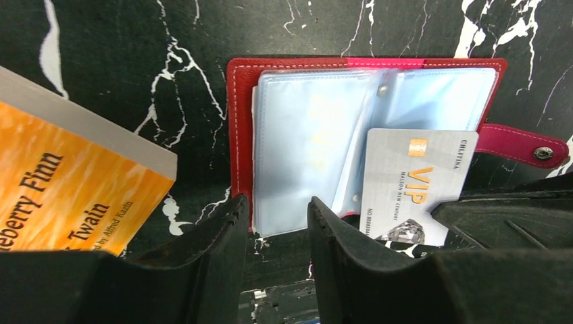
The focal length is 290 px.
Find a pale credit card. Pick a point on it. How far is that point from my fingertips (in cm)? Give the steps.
Where the fingertips would meet: at (276, 199), depth ≈ 14.9 cm
Pale credit card: at (418, 158), depth ≈ 15.8 cm
Ahead = object depth - fingertip depth = 15.8 - 14.9 = 0.9 cm
Right of the fingertips ≈ 7.7 cm
Down from the fingertips ≈ -2.1 cm
Distance = sqrt(ahead^2 + right^2 + down^2) = sqrt(0.9^2 + 7.7^2 + (-2.1)^2) = 8.0 cm
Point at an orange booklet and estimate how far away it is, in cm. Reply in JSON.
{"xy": [88, 175], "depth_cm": 11.6}
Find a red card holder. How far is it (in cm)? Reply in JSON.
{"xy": [512, 143], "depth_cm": 18.3}
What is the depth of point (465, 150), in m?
0.150
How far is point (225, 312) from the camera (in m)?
0.089
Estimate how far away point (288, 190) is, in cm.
16.1
